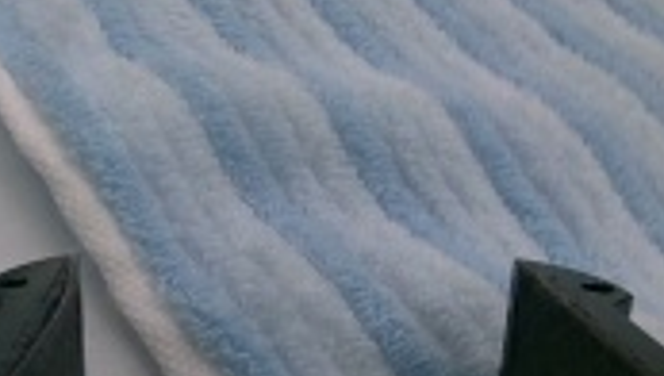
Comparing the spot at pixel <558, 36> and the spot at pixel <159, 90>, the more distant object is the spot at pixel <558, 36>.
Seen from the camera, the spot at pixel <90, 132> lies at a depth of 4.9 inches.
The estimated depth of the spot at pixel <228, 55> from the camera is 5.6 inches.
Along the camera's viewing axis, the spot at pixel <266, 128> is 5.2 inches out.
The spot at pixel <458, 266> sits 4.4 inches from the camera.
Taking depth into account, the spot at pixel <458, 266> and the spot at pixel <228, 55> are 2.2 inches apart.
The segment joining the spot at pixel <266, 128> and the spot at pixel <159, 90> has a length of 0.7 inches.
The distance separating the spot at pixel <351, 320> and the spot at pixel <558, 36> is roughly 3.1 inches.
